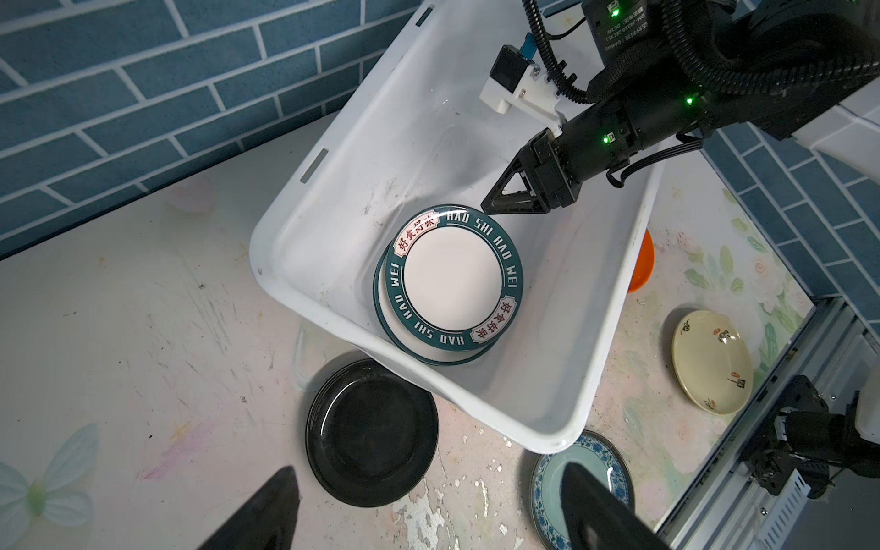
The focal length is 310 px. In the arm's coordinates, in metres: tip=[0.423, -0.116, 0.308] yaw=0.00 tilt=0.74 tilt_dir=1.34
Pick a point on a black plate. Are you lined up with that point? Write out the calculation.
Black plate: at (371, 425)
Spot straight below the gripper: (374, 411)
Gap right in the picture ≈ -0.003 m
Gap up in the picture ≈ -0.014 m
Picture right, in the arm's axes = (cos(yaw), sin(yaw)) = (cos(0.00), sin(0.00)) = (1.000, 0.000)
Picture up, in the arm's axes = (-sin(yaw), cos(yaw)) = (0.000, 1.000)
Move = gap right * picture right + gap up * picture up = -0.003 * (1.000, 0.000) + (-0.014) * (0.000, 1.000) = (-0.003, -0.014) m
Target = tip + move = (0.423, -0.116) + (-0.003, -0.014) = (0.420, -0.130) m
Distance to move = sqrt((-0.003)^2 + (-0.014)^2) = 0.014 m
Lined up (within 0.02 m)? 0.014 < 0.02, so yes
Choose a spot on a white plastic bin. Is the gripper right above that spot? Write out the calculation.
White plastic bin: at (420, 147)
Spot straight below the gripper: (374, 411)
Gap right in the picture ≈ 0.051 m
Gap up in the picture ≈ 0.338 m
Picture right, in the arm's axes = (cos(yaw), sin(yaw)) = (cos(0.00), sin(0.00)) = (1.000, 0.000)
Picture up, in the arm's axes = (-sin(yaw), cos(yaw)) = (0.000, 1.000)
Move = gap right * picture right + gap up * picture up = 0.051 * (1.000, 0.000) + 0.338 * (0.000, 1.000) = (0.051, 0.338) m
Target = tip + move = (0.423, -0.116) + (0.051, 0.338) = (0.474, 0.222) m
Distance to move = sqrt(0.051^2 + 0.338^2) = 0.342 m
Lined up (within 0.02 m)? 0.342 >= 0.02, so no
